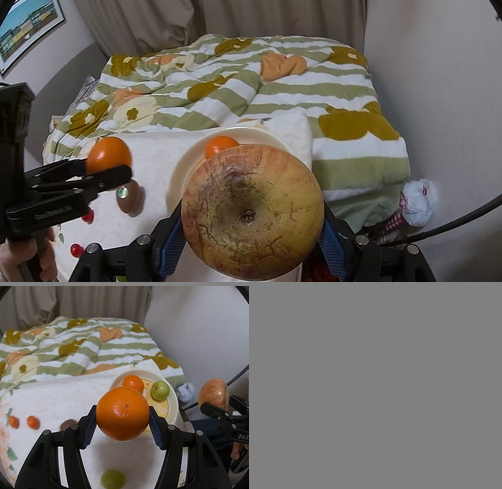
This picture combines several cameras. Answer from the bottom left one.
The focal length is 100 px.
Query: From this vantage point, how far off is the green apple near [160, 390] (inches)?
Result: Depth: 10.2 inches.
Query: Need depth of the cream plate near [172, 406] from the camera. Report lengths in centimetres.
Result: 27.0 centimetres.
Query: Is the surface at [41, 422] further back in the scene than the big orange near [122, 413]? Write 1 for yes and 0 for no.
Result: 1
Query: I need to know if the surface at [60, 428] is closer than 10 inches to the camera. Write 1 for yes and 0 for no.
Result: 1
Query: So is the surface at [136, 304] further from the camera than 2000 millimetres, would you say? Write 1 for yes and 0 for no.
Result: 0
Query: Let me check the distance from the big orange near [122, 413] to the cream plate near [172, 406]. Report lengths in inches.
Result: 9.3 inches
